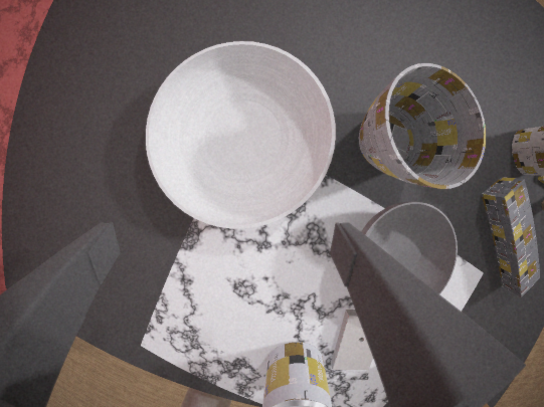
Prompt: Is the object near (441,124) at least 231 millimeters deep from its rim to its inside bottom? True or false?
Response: False.

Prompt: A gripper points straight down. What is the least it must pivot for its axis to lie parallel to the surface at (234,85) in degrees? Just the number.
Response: 64

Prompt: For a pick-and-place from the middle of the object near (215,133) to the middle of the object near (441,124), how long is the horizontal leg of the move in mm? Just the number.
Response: 160

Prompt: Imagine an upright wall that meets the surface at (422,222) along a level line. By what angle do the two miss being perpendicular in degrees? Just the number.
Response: 47

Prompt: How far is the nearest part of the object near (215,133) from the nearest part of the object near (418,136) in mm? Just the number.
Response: 27

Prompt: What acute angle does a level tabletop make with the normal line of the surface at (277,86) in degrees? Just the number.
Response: 59

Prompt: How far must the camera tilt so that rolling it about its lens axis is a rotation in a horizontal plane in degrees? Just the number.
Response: 6

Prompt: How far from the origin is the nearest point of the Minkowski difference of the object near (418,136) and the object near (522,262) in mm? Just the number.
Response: 115

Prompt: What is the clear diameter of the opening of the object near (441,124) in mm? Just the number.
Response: 90

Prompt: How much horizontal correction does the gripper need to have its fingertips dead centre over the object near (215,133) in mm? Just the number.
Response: 71

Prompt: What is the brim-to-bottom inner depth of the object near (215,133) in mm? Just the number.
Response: 48

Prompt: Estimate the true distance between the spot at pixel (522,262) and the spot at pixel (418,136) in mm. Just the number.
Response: 228

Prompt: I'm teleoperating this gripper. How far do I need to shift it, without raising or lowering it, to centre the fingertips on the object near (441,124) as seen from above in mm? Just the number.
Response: 163

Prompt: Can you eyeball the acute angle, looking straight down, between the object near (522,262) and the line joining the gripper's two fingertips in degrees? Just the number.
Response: 59

